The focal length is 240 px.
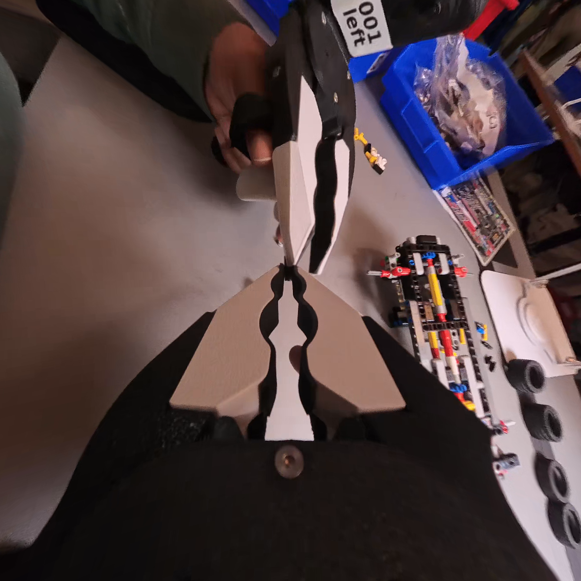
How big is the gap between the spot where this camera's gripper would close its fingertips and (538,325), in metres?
0.479

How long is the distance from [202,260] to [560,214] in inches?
115.67

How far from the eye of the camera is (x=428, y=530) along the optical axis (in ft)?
0.135

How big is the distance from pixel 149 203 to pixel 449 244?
1.325ft

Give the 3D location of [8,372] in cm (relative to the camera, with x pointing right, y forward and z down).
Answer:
(-15.8, 13.6, 4.6)

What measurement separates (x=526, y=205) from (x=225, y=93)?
208.2cm

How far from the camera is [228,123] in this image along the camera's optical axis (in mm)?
189

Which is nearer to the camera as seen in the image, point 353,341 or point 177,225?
point 353,341

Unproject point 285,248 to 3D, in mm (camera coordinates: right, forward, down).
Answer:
(-3, 141, -24)

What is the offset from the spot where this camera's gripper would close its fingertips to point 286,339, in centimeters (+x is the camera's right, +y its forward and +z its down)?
(-0.4, 6.2, 5.8)

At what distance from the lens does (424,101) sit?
39.4 cm

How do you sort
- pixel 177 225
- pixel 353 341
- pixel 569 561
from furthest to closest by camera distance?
pixel 569 561 → pixel 177 225 → pixel 353 341

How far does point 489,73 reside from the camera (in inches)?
17.24

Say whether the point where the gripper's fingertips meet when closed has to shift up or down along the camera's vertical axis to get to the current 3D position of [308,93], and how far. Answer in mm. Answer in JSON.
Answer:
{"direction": "up", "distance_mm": 98}

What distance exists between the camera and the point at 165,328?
0.176m

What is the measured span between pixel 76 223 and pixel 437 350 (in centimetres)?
32.5

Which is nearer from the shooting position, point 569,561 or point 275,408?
point 275,408

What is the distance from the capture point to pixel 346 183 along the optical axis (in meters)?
0.182

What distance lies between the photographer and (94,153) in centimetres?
19.3

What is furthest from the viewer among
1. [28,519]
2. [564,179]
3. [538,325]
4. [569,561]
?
[564,179]

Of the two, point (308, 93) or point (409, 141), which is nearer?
point (308, 93)

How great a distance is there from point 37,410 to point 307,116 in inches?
8.80

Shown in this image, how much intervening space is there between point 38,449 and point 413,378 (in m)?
0.192

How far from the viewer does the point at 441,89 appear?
370 mm

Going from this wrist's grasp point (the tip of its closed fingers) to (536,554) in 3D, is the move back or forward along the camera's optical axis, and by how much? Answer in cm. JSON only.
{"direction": "back", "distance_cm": 11.1}

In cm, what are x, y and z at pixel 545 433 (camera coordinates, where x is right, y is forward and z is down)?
(31.8, 30.3, 17.8)

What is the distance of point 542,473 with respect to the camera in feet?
0.965
